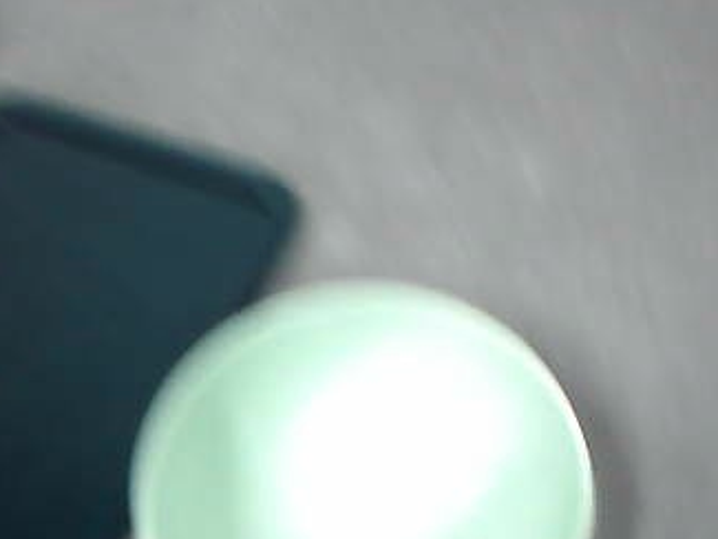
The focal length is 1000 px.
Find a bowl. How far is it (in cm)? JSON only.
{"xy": [363, 491], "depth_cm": 36.2}
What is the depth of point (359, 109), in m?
0.441
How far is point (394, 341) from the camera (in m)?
0.347
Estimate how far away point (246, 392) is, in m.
0.342
